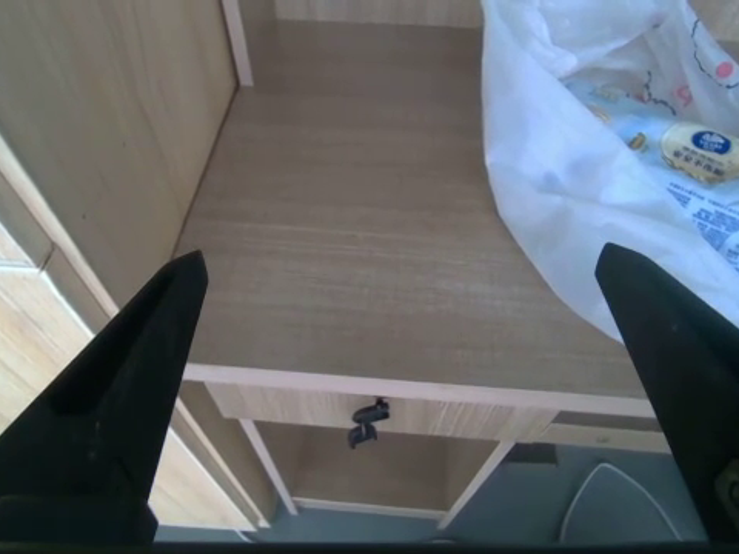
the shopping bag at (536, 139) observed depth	0.351 m
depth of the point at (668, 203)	0.321 m
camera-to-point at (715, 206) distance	0.315 m
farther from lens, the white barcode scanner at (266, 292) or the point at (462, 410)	not in frame
